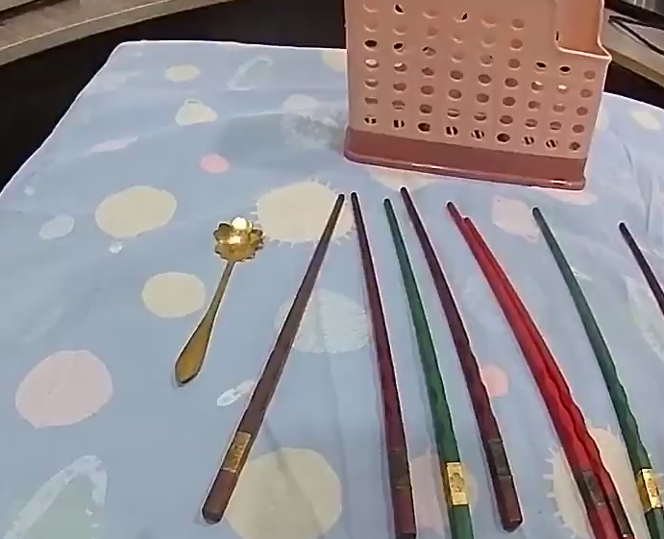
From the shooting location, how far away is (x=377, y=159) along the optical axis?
16.81 inches

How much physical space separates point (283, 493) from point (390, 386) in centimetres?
7.2

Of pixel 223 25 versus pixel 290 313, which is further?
pixel 223 25

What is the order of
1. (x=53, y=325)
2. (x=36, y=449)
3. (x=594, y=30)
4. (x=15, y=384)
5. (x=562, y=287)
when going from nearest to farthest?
(x=36, y=449), (x=15, y=384), (x=53, y=325), (x=562, y=287), (x=594, y=30)

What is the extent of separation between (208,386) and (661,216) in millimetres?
351

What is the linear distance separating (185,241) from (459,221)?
169 mm

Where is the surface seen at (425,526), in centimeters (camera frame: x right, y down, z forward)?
(3.9, 9.5, 20.9)

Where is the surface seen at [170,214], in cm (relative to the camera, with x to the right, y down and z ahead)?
(-9.9, -3.6, 36.0)

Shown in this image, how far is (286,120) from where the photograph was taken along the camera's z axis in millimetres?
469

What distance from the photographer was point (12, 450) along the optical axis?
21.6cm

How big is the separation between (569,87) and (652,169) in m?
0.14

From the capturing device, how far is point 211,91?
0.51 meters

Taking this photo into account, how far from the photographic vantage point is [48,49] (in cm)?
57.7

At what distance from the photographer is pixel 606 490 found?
22.3 centimetres

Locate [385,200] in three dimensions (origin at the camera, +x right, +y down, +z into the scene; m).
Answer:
(0.036, -0.045, 0.385)

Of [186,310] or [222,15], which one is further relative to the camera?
[222,15]

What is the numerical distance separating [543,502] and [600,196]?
0.883 ft

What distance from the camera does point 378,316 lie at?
29.9 centimetres

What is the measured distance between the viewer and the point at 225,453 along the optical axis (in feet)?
0.75

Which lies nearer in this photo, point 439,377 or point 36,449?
point 36,449

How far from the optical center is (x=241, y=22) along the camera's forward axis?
74.6 centimetres

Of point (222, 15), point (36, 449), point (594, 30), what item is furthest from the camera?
point (222, 15)
